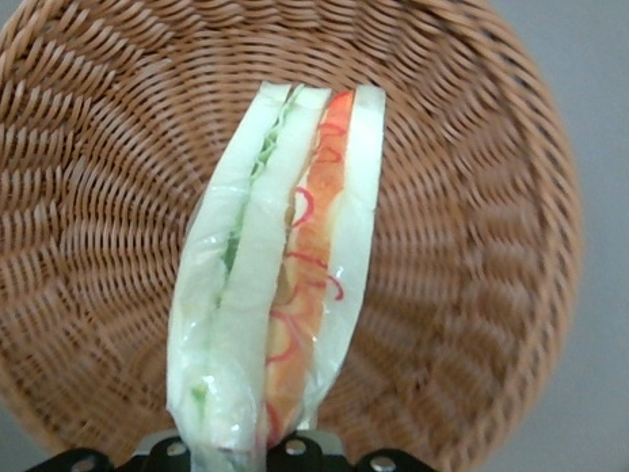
sandwich in frame ... Yes
camera-to-spot at pixel (296, 61) distance (cm) ... 25.8
